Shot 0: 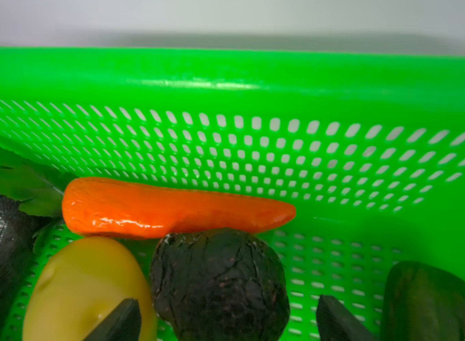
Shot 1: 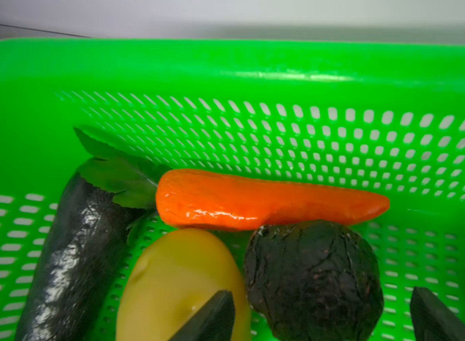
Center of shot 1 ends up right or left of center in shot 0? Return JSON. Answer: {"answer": "left"}
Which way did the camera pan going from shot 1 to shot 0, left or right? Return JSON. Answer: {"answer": "right"}
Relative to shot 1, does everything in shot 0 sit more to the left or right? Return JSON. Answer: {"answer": "left"}
